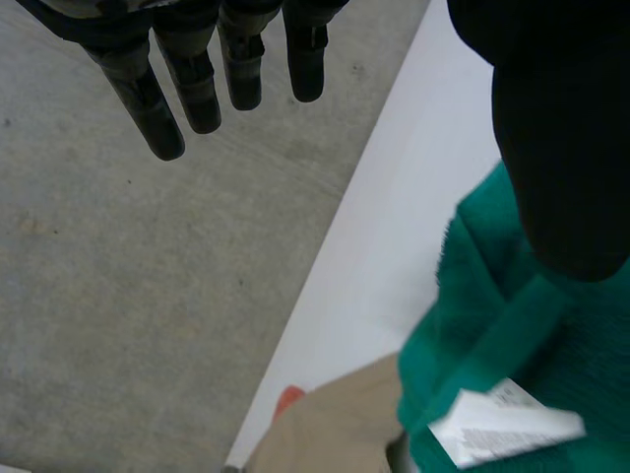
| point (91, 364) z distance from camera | 57.2 centimeters |
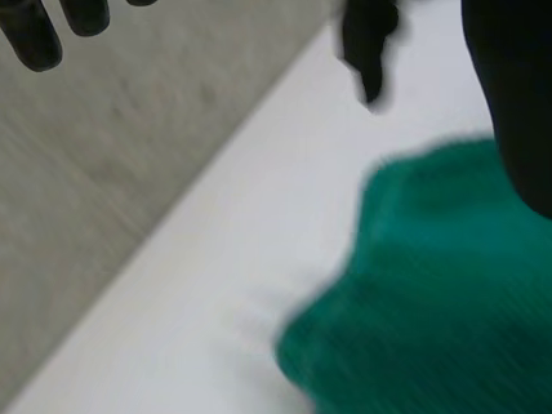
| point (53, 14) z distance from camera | 60.9 centimeters |
